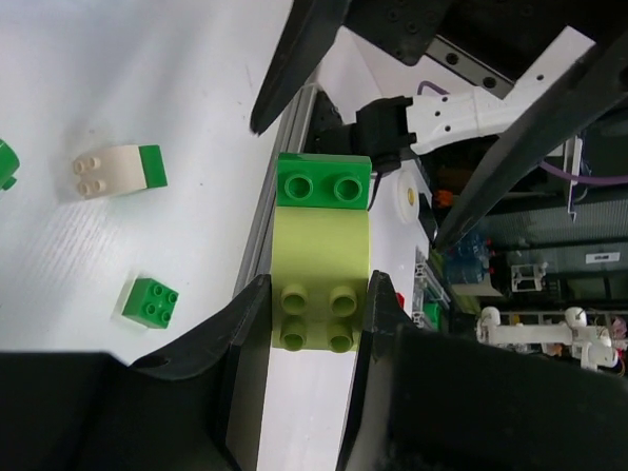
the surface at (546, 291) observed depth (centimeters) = 503
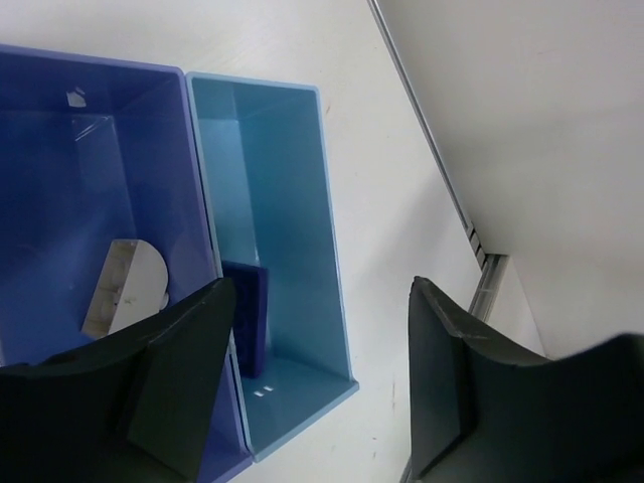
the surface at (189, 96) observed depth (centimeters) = 15
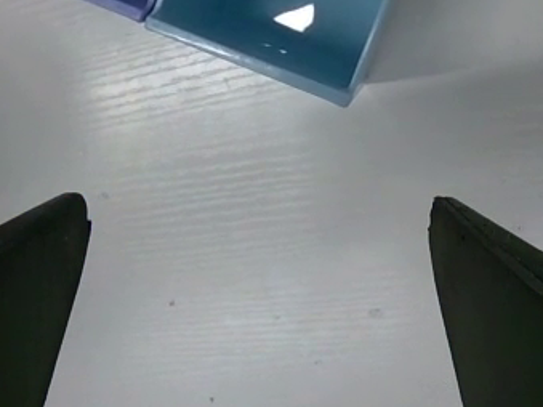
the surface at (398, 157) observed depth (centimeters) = 27
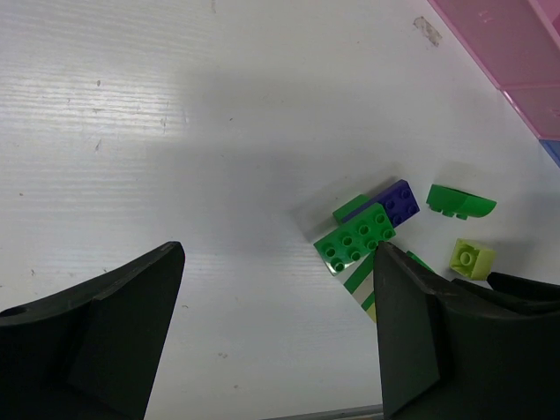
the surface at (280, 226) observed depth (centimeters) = 30
